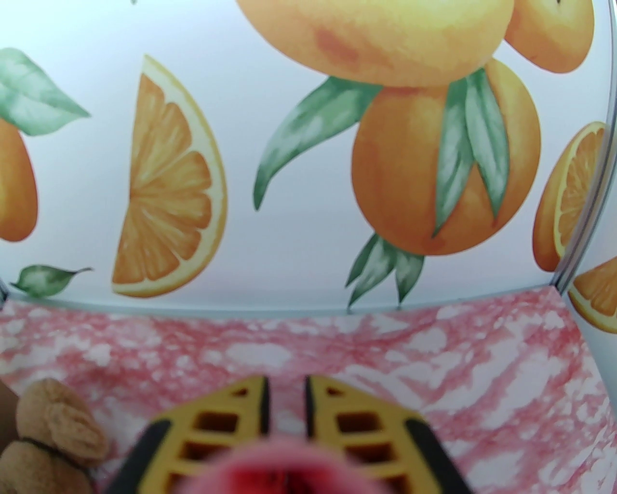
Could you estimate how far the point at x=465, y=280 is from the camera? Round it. Approx. 0.44 m
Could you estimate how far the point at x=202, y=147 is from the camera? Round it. Approx. 0.33 m
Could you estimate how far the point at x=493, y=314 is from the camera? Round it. Approx. 0.41 m
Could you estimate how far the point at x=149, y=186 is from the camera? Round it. Approx. 0.36 m
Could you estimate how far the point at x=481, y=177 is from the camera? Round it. Approx. 0.34 m
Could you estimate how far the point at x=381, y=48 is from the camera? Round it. Approx. 0.26 m
